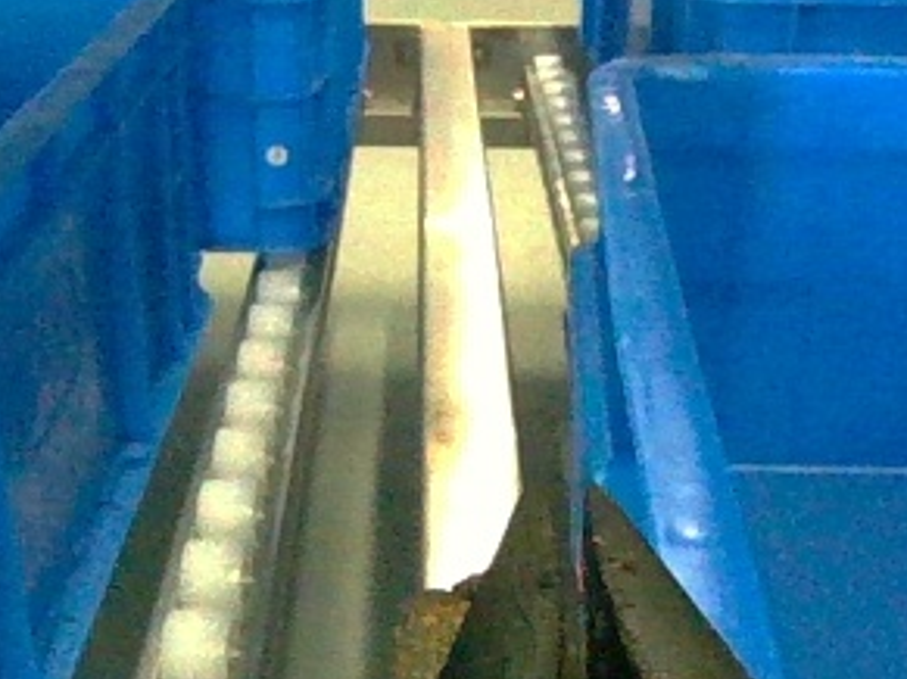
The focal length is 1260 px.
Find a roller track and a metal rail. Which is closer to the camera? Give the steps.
Roller track: at (207, 540), depth ≈ 45.5 cm
Metal rail: at (459, 328), depth ≈ 59.5 cm
Comparison: 45.5 < 59.5
Closer to the camera: roller track
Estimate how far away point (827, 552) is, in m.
0.443
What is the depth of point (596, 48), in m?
0.912
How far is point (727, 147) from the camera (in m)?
0.425
